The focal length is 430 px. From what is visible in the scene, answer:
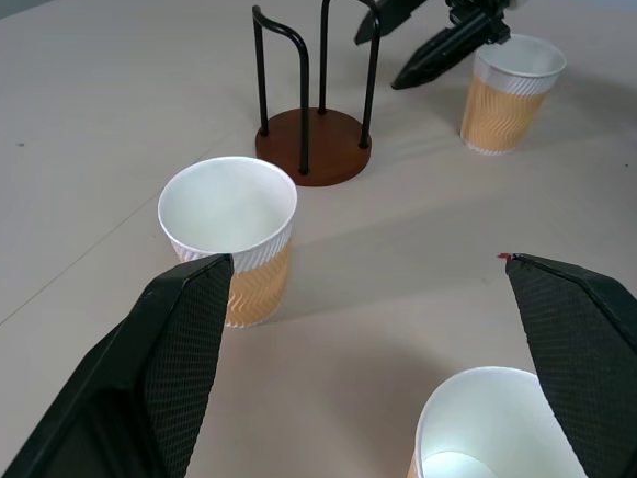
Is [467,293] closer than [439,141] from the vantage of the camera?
Yes

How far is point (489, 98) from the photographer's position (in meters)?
0.351

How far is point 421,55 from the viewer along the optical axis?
305mm

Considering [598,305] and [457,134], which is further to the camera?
[457,134]

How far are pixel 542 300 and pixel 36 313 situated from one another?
0.305m

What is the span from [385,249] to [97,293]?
0.204 meters

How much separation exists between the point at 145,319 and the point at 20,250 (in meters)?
0.314

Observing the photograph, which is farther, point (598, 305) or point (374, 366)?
point (374, 366)

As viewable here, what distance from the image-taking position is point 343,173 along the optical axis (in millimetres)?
363

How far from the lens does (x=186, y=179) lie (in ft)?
0.814

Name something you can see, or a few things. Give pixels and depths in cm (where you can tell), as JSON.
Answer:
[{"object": "paper cups", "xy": [230, 238], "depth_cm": 27.7}, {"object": "wire cup holder", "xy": [315, 145]}]

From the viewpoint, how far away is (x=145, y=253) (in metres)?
0.316

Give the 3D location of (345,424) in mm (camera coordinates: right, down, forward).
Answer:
(15, 103, 239)

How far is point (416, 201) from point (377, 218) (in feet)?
0.126

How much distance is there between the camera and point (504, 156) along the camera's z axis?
38.9 cm

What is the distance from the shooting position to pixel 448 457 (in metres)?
0.215

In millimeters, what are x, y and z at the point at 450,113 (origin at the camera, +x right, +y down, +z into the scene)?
(132, -126, 430)

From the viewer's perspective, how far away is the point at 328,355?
10.46 inches
